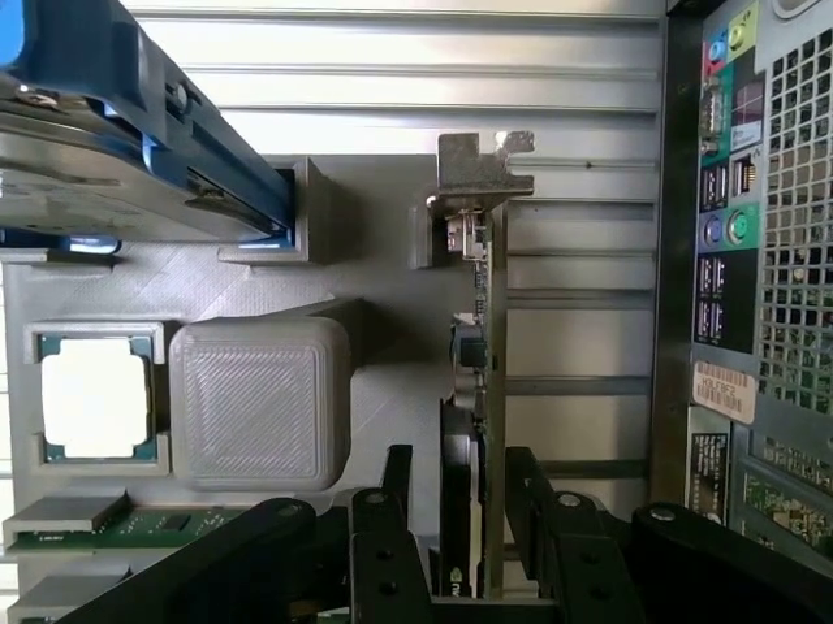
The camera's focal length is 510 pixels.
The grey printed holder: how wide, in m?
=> 0.029 metres
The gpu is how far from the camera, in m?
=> 0.150 metres
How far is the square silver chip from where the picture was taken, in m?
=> 0.208 metres
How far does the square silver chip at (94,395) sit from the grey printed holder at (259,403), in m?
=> 0.165 metres
